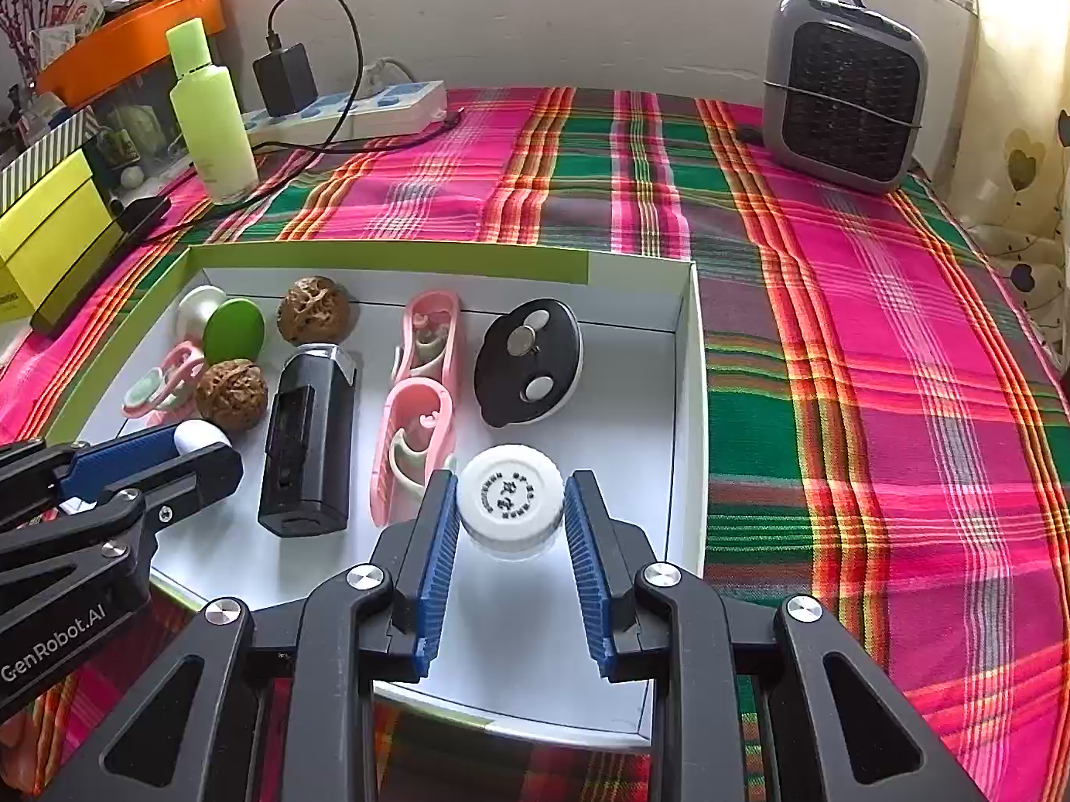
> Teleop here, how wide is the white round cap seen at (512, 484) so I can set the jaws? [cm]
2.5 cm
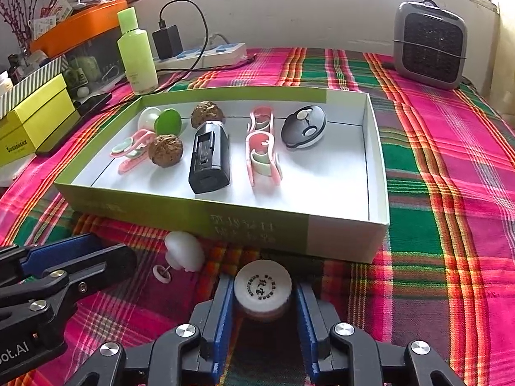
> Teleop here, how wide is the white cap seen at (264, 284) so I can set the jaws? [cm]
2.6 cm
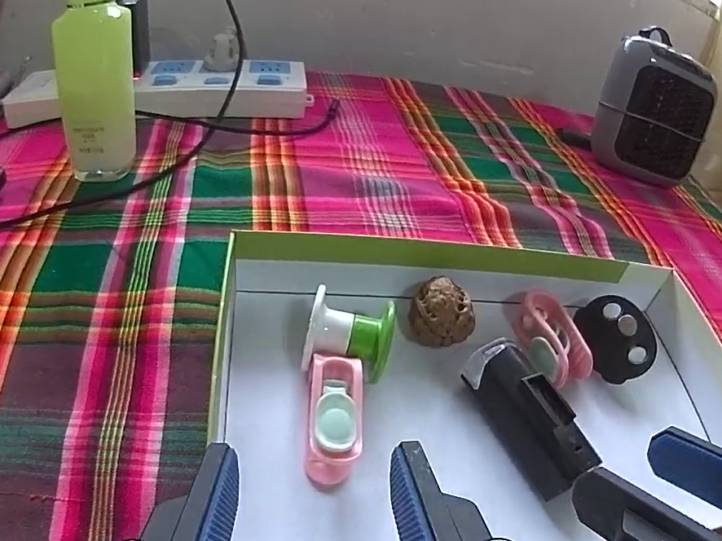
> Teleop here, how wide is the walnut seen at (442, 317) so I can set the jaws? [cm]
2.7 cm
